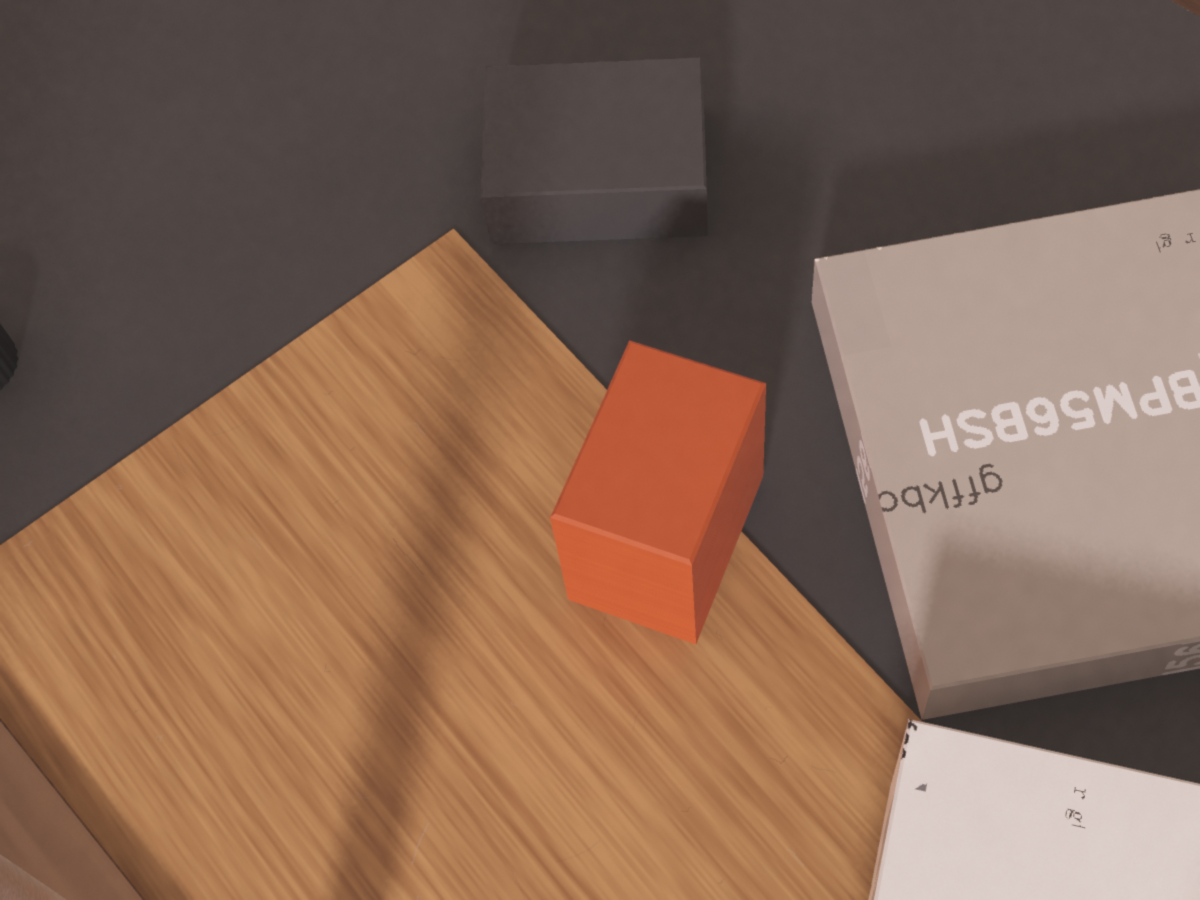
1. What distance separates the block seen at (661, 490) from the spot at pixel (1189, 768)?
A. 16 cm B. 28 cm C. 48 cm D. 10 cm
A. 16 cm
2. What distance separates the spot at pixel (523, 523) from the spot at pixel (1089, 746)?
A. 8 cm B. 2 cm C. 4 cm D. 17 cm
D. 17 cm
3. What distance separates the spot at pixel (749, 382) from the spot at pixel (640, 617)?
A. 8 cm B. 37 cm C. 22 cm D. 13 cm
A. 8 cm
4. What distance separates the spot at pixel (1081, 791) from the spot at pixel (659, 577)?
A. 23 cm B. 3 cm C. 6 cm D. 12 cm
D. 12 cm
